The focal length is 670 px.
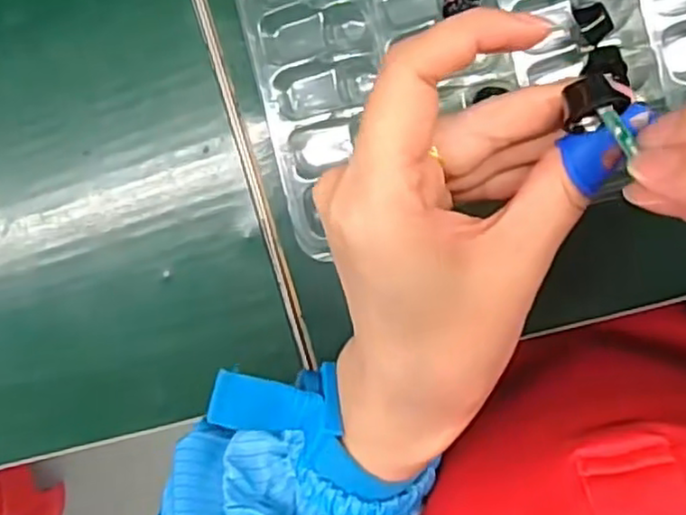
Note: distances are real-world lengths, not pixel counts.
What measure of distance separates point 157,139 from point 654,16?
0.705ft

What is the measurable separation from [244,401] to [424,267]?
0.10 m

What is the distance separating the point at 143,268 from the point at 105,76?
0.10 metres

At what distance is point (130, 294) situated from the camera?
0.33 meters

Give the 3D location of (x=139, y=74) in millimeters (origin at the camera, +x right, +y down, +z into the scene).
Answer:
(-98, -88, 307)

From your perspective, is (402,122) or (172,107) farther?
(172,107)

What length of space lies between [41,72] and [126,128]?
54 mm

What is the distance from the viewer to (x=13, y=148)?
1.068 feet

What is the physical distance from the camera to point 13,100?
320 millimetres

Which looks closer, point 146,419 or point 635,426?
point 635,426

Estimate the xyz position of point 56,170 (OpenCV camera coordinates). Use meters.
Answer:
(-0.143, -0.044, 0.325)

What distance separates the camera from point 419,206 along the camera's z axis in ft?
0.57

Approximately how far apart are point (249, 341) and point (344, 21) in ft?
0.50

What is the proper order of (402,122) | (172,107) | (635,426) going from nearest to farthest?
(402,122) < (635,426) < (172,107)

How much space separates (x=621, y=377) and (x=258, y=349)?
0.15 metres

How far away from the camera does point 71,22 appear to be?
12.24 inches

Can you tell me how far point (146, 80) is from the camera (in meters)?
0.30

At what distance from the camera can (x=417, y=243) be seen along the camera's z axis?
0.580ft

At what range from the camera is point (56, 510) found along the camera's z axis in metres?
1.17

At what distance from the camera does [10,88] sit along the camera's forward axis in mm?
319

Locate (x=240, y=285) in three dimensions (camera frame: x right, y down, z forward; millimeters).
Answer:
(-49, 11, 315)

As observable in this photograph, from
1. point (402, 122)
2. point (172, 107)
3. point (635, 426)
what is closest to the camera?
point (402, 122)
